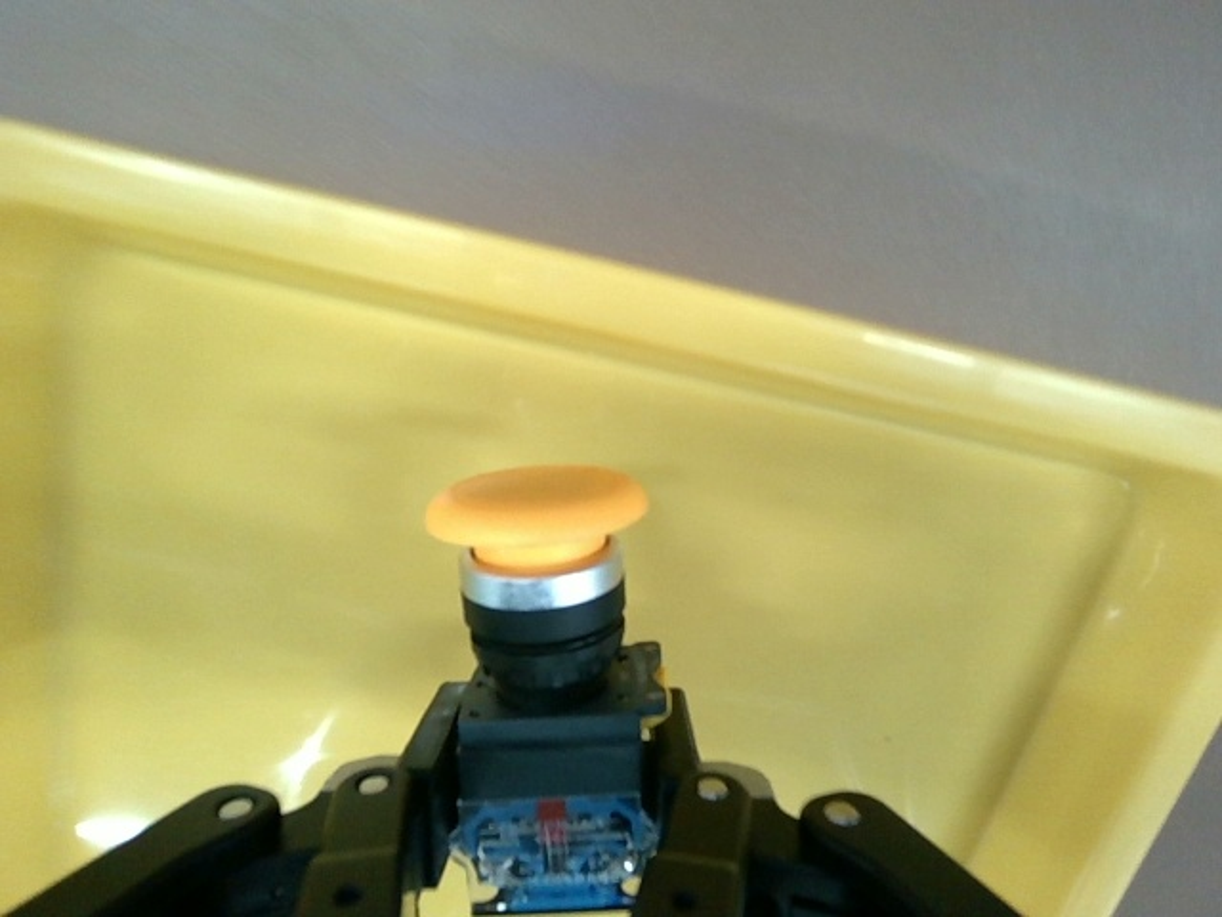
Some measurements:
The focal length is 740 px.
(1) How much does the yellow-orange cap @ x=537, y=516 measure along its longest side (cm)? Just the number.
Solution: 3.7
